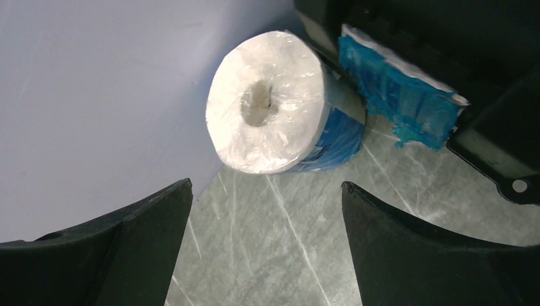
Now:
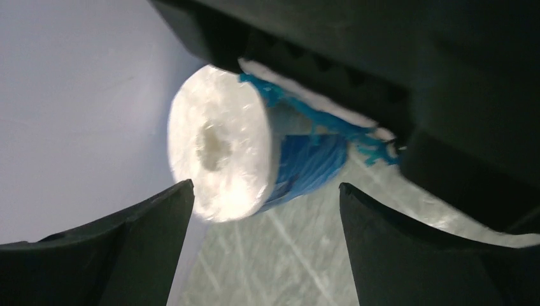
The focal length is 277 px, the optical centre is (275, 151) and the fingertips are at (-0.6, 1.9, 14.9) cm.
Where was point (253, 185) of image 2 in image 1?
[296, 143]
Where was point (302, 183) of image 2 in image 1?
[327, 156]
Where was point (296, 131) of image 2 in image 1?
[340, 107]
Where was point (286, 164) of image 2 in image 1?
[327, 132]
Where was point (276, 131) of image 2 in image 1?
[329, 100]
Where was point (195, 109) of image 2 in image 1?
[250, 68]
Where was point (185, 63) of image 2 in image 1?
[247, 25]
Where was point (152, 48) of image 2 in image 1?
[227, 3]
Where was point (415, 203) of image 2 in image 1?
[412, 196]
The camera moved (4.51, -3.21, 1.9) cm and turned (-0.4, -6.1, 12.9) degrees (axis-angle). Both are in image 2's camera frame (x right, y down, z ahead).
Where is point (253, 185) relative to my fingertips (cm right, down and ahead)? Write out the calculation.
Match in image 1: (296, 143)
Lens distortion: small
Without the rotation = (296, 143) rotated by (0.4, 6.1, -12.9) degrees = (323, 133)
Shift in x = 323 - 253 = 70 px
Pixels from centre = 323 - 275 = 48 px
Depth = (focal length · move right - pixels from centre · move ahead) / shift = (277 · 4.51 - 48 · 1.9) / 70 = (1249.27 - 91.2) / 70 = 1158.07 / 70 = 16.5 cm
Right of the camera = (x - centre x) · depth / focal length = (253 - 275) · 16.5 / 277 = -1.3 cm
Down from the camera = (y - centre y) · depth / focal length = (185 - 151) · 16.5 / 277 = 2.0 cm
From the fingertips = (right, down, depth) - fingertips = (-1.3, 2.0, 16.5) - (-0.6, 1.9, 14.9) = (-0.7, 0.1, 1.6) cm
If I closed now, would that point be between the fingertips? maybe
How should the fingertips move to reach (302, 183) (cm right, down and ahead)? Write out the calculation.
Match in image 1: (327, 156)
Lens distortion: small
Without the rotation = (327, 156) rotated by (0.4, 6.1, -12.9) degrees = (358, 139)
Shift in x = 358 - 302 = 56 px
Pixels from centre = 358 - 275 = 83 px
Depth = (focal length · move right - pixels from centre · move ahead) / shift = (277 · 4.51 - 83 · 1.9) / 56 = (1249.27 - 157.7) / 56 = 1091.57 / 56 = 19.5 cm
Right of the camera = (x - centre x) · depth / focal length = (302 - 275) · 19.5 / 277 = 1.9 cm
Down from the camera = (y - centre y) · depth / focal length = (183 - 151) · 19.5 / 277 = 2.3 cm
From the fingertips = (right, down, depth) - fingertips = (1.9, 2.3, 19.5) - (-0.6, 1.9, 14.9) = (2.5, 0.4, 4.6) cm
If I closed now, would that point be between the fingertips? no
